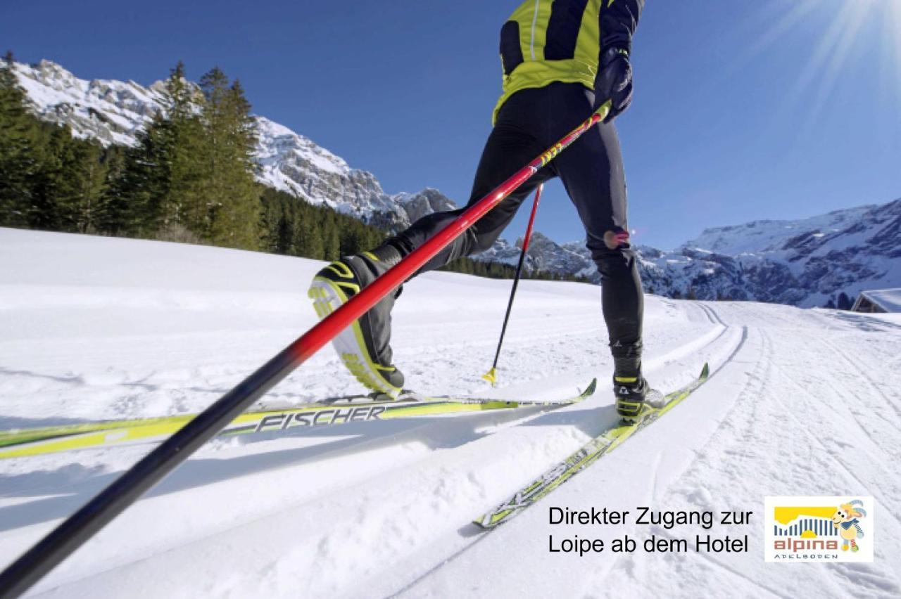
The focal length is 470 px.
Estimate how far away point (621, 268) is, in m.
1.333
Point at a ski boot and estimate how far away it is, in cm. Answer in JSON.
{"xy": [369, 327], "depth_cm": 108.0}
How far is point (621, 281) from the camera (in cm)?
134.0
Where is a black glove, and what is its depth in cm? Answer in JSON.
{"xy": [614, 81], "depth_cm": 132.9}
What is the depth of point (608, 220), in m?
1.299
